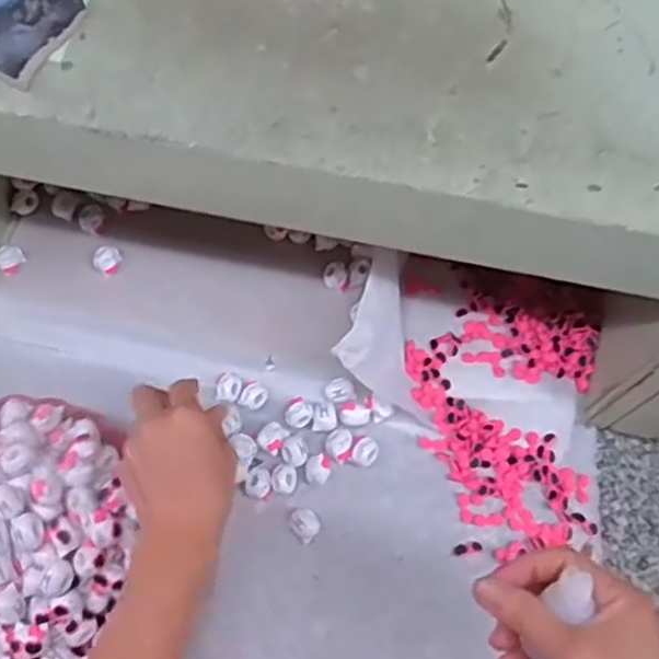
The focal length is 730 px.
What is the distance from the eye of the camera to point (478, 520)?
0.613 metres

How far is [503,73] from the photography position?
0.433 metres

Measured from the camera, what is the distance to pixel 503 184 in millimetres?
403

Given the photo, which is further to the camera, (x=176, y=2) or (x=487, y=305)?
(x=487, y=305)

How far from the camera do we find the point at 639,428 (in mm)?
660

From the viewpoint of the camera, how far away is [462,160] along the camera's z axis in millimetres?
406

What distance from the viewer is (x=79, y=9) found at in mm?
420

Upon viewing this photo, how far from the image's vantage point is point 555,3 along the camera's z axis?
1.504 feet

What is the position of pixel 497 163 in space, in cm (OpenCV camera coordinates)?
(9.0, -9.1, 40.8)

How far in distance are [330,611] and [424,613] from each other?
0.075 metres

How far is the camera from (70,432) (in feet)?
1.831

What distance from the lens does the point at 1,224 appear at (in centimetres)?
66.2

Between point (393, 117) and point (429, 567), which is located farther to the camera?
point (429, 567)

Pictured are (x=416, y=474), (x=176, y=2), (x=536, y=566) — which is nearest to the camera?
(x=536, y=566)

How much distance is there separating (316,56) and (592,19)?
174 mm

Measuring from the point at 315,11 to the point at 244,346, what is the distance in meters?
0.301

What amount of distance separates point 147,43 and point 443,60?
0.574 ft

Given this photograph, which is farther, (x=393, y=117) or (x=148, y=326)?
(x=148, y=326)

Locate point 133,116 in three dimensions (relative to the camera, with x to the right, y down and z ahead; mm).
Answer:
(-111, -119, 399)

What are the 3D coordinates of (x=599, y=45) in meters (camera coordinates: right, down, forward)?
(0.160, -0.170, 0.451)

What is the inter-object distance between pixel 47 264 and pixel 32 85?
28.5 cm

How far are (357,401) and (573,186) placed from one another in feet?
0.944

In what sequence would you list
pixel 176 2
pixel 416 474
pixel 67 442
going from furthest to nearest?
pixel 416 474, pixel 67 442, pixel 176 2
